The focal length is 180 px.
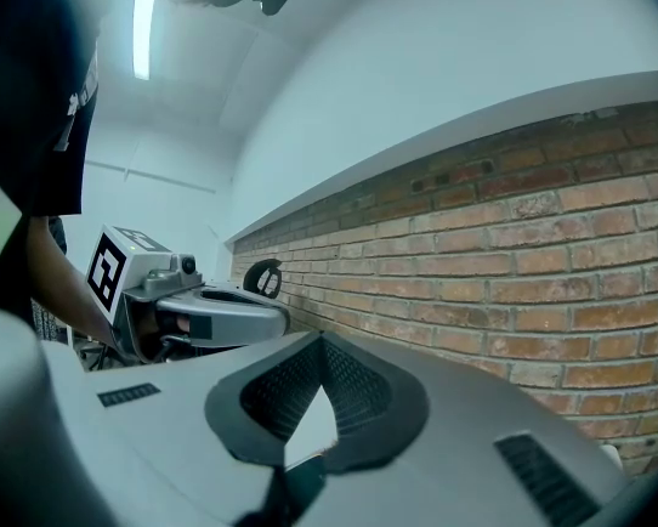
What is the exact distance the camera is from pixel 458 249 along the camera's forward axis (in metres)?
0.383

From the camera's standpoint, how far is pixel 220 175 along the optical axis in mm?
2191

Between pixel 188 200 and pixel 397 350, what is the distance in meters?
2.777

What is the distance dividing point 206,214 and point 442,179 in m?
2.604

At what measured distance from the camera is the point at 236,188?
1962mm

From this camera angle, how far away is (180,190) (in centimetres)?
187.5

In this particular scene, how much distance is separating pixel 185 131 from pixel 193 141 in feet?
0.696

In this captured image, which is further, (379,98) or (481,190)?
(379,98)

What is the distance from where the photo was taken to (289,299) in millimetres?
953

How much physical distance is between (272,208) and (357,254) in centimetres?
55.3

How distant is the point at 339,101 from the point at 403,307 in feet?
2.543

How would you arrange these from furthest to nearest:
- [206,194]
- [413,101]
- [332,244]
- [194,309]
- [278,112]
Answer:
[206,194] > [278,112] > [332,244] > [413,101] > [194,309]

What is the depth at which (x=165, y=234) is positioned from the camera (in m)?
1.794

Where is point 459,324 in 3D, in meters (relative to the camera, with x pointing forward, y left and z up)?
(0.364, -0.296, -0.144)

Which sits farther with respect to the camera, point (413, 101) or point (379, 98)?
point (379, 98)

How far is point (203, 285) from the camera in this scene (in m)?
0.174

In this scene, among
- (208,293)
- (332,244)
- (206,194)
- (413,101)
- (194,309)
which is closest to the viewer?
(194,309)

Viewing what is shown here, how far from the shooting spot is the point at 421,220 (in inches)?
18.03

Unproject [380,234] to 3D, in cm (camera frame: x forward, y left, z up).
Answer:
(55.8, -16.2, 8.8)

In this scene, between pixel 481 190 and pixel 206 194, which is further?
pixel 206 194

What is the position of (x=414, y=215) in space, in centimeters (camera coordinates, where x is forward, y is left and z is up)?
(47.5, -24.0, 13.1)

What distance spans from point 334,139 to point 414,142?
0.315 meters

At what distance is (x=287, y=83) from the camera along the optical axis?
1.153 meters
